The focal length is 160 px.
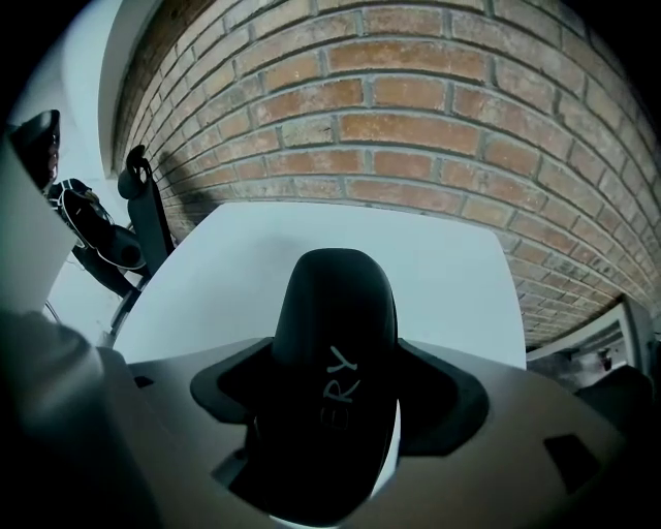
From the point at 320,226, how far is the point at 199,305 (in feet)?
0.928

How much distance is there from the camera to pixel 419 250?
0.805ft

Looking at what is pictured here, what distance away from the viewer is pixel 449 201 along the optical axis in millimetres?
246

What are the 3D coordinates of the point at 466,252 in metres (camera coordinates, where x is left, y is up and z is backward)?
(-0.241, 0.021, -0.228)

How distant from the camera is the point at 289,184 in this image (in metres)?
0.351

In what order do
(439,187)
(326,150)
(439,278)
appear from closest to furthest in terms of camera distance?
(439,278)
(439,187)
(326,150)

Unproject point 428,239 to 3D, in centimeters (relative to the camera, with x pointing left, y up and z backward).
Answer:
(-17.6, 4.6, -25.6)

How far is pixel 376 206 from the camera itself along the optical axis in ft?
1.048

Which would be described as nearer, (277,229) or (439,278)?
(439,278)

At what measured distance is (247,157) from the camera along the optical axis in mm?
320

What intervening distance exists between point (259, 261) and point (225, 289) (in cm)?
8.2

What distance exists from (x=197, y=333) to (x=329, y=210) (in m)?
0.357

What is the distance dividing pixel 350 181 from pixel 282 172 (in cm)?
16.5

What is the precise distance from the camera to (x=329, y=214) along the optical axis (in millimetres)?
335

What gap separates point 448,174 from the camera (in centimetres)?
21.1

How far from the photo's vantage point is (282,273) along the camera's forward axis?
257 millimetres

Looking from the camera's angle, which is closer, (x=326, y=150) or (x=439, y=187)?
(x=439, y=187)
